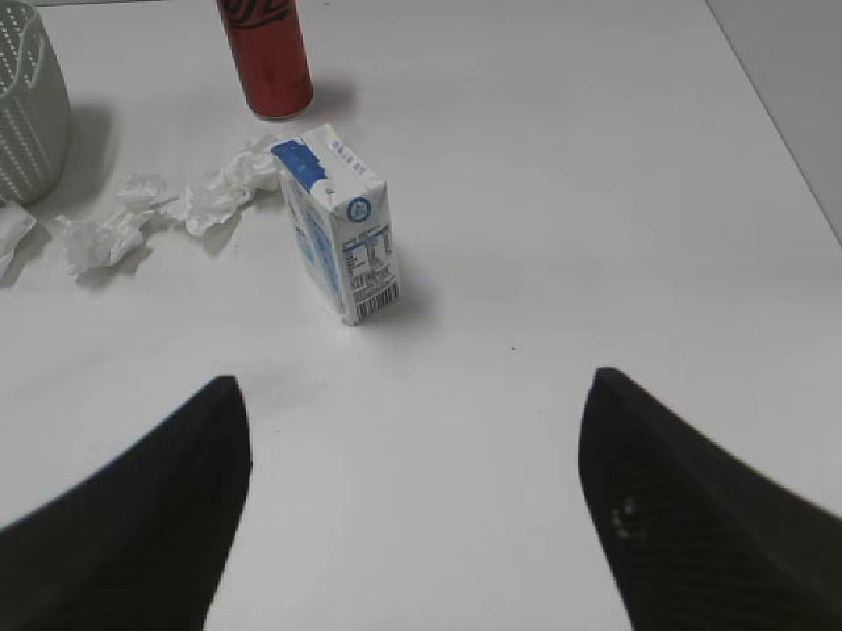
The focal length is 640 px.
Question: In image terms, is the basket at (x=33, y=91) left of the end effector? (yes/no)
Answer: yes

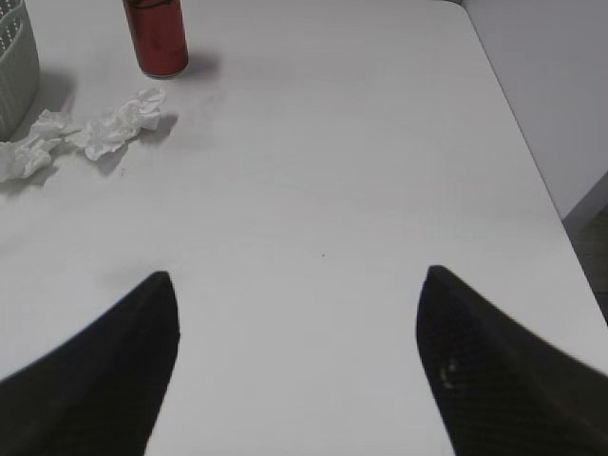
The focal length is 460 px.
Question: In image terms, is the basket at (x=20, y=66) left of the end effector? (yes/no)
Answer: yes

